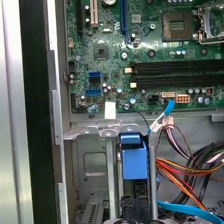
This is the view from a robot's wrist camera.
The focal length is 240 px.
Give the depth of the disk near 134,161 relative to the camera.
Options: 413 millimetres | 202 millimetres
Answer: 202 millimetres
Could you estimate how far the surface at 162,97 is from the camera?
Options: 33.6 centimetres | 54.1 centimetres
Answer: 33.6 centimetres
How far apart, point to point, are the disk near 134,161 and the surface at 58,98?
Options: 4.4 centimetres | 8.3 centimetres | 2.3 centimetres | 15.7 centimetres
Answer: 8.3 centimetres
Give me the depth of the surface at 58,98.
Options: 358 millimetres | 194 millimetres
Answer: 194 millimetres
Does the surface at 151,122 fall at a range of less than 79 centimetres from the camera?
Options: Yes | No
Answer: Yes
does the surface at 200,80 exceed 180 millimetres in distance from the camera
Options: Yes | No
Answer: Yes
